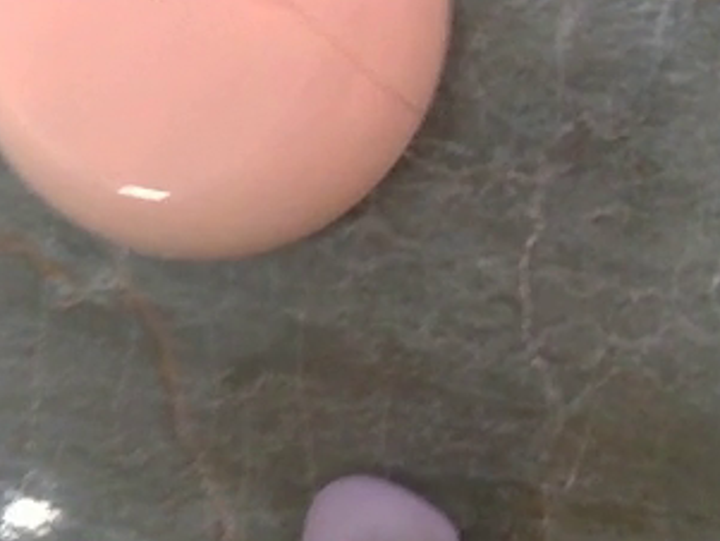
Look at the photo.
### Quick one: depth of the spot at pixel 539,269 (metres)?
About 0.102 m.

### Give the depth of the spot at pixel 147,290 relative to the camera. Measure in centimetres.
Looks like 11.0 cm.

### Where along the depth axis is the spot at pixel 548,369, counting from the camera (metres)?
0.102 m, roughly.

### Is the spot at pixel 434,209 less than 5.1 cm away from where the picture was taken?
Nope

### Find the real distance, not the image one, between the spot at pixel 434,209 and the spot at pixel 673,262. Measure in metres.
About 0.026 m apart.

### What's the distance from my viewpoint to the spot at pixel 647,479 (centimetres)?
It's 10.2 cm away.

